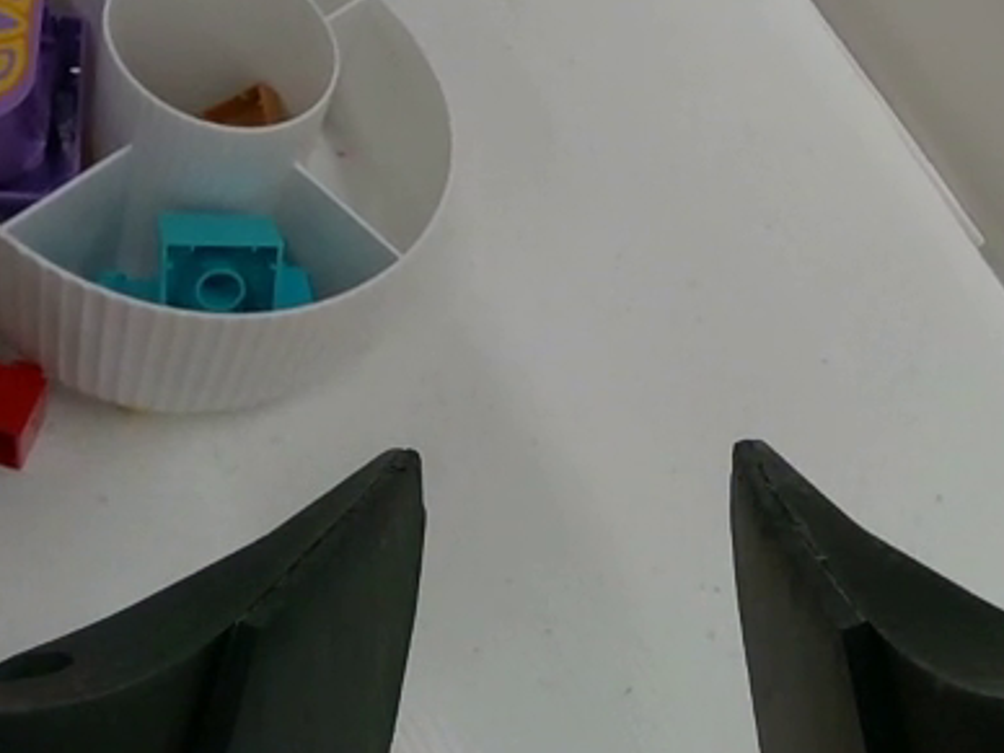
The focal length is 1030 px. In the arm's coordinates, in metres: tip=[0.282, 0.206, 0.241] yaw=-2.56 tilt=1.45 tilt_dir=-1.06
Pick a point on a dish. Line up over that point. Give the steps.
Dish: at (402, 239)
Spot straight below the gripper: (265, 739)
Error right in the image ≈ 0.003 m
Error up in the image ≈ 0.136 m
Image right, in the arm's axes = (cos(yaw), sin(yaw)) = (cos(-2.56), sin(-2.56)) = (-0.836, -0.549)
Image up, in the arm's axes = (-sin(yaw), cos(yaw)) = (0.549, -0.836)
Move = error right × image right + error up × image up = 0.003 × (-0.836, -0.549) + 0.136 × (0.549, -0.836) = (0.072, -0.115) m
Target = tip + move = (0.282, 0.206) + (0.072, -0.115) = (0.354, 0.091) m
Length of the move = √(0.072² + (-0.115)²) = 0.136 m
Lined up before the move (within 0.02 m)? 0.136 ≥ 0.02, so no
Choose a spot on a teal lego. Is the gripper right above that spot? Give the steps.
Teal lego: at (205, 260)
Spot straight below the gripper: (265, 739)
Error right in the image ≈ -0.053 m
Error up in the image ≈ 0.104 m
Image right, in the arm's axes = (cos(yaw), sin(yaw)) = (cos(-2.56), sin(-2.56)) = (-0.836, -0.549)
Image up, in the arm's axes = (-sin(yaw), cos(yaw)) = (0.549, -0.836)
Move = error right × image right + error up × image up = -0.053 × (-0.836, -0.549) + 0.104 × (0.549, -0.836) = (0.101, -0.058) m
Target = tip + move = (0.282, 0.206) + (0.101, -0.058) = (0.383, 0.148) m
Length of the move = √(0.101² + (-0.058)²) = 0.116 m
Lined up (within 0.02 m)? 0.116 ≥ 0.02, so no
